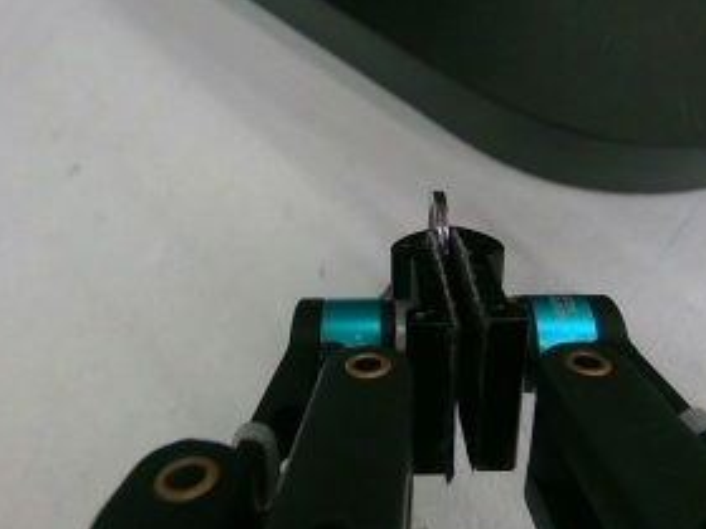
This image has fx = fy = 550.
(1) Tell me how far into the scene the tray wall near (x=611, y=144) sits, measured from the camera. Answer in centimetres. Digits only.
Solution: 11.3
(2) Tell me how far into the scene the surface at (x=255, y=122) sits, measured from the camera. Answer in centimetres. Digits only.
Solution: 16.3
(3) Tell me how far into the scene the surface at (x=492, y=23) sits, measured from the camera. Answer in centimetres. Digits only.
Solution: 15.4
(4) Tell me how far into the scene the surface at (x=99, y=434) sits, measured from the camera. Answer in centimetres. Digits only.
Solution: 15.0
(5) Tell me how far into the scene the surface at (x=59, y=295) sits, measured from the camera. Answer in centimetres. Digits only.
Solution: 16.2
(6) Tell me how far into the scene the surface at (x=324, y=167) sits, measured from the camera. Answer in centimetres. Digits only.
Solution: 15.5
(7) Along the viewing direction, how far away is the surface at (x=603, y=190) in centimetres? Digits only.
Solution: 13.6
